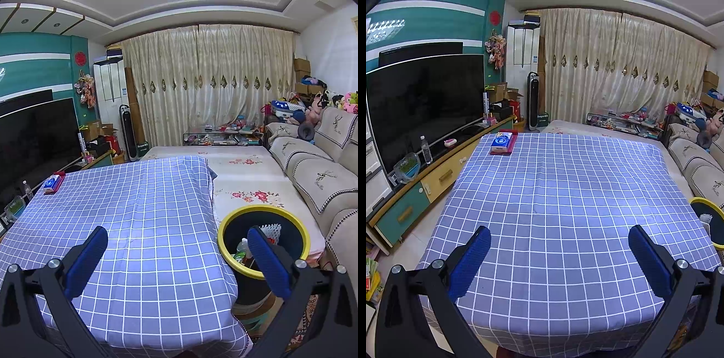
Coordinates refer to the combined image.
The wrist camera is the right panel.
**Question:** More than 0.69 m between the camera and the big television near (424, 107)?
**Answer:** Yep

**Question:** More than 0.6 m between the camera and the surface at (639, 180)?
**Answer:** Nope

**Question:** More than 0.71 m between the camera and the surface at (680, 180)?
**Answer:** Yep

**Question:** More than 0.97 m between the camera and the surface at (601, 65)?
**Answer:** Yep

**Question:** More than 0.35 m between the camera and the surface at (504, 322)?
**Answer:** Nope

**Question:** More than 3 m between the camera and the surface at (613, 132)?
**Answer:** Nope

